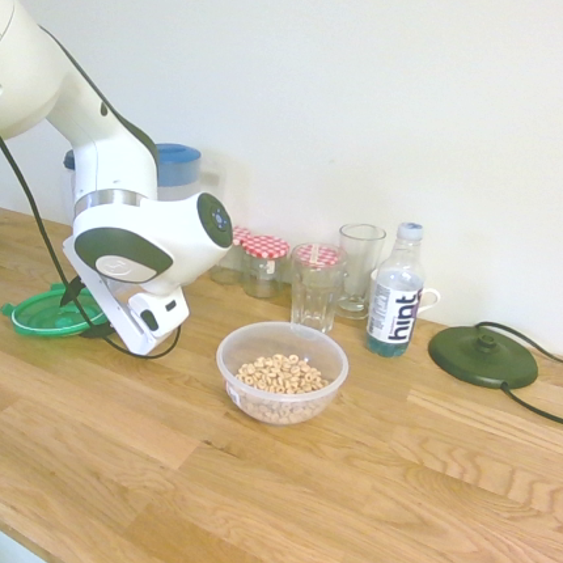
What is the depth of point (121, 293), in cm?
66.7
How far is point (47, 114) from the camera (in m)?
0.393
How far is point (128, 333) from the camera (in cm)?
72.8
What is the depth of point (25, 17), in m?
0.346
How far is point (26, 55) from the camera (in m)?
0.348
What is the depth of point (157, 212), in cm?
55.1
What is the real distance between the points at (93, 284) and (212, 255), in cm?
22.1
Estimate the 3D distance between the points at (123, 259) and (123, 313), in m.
0.182
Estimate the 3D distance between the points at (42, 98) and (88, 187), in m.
0.182
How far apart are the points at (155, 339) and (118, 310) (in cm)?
7.2
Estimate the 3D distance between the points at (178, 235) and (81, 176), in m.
0.128
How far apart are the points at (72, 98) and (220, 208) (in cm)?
19.7
